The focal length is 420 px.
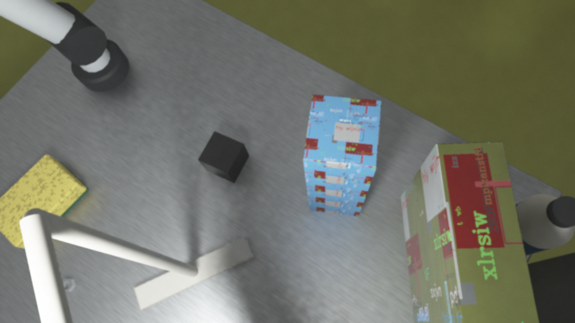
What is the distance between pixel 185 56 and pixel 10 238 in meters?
0.36

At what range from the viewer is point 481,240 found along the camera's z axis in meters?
0.36

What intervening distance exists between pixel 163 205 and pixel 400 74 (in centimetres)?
96.2

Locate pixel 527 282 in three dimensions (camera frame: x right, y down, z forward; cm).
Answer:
(19.9, 10.1, 35.0)

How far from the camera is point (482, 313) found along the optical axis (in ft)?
1.13

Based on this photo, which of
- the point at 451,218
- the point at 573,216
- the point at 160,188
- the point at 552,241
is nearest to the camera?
the point at 451,218

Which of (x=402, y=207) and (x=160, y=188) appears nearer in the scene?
(x=402, y=207)

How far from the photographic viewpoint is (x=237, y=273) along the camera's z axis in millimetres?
562

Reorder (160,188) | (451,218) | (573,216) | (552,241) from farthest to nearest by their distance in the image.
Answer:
(160,188) > (552,241) > (573,216) > (451,218)

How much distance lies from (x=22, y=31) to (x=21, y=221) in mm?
1571

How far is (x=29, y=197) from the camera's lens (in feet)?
1.92

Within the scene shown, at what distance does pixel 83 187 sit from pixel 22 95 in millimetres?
215

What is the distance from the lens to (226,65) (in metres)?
0.67

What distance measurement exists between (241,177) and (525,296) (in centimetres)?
37.9

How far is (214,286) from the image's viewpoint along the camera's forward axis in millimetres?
558

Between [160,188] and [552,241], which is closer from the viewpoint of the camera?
[552,241]

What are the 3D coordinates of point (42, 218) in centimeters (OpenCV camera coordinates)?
(-14.2, 3.3, 24.6)

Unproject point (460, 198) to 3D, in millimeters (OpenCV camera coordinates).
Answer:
(155, 33, 378)

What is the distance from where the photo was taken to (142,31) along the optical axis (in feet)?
2.33

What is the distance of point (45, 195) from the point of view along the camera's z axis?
23.05 inches

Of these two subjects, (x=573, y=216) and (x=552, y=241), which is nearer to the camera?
(x=573, y=216)

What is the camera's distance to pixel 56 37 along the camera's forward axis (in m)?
0.56

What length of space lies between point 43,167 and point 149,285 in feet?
0.76
